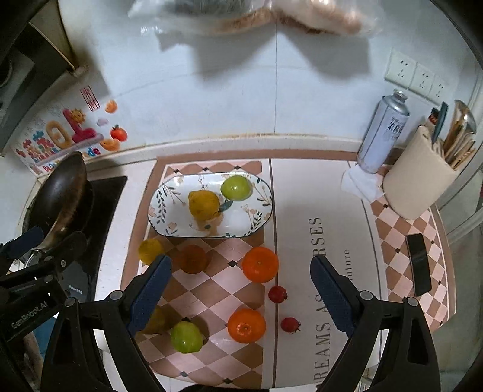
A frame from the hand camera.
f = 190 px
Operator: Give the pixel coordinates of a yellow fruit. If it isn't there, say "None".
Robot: <204, 203>
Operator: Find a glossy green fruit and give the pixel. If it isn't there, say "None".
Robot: <236, 188>
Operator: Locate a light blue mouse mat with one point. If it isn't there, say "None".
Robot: None
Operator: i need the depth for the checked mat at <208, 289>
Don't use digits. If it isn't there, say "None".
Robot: thirty-three centimetres
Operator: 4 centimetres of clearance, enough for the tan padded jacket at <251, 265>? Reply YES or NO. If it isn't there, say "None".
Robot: None
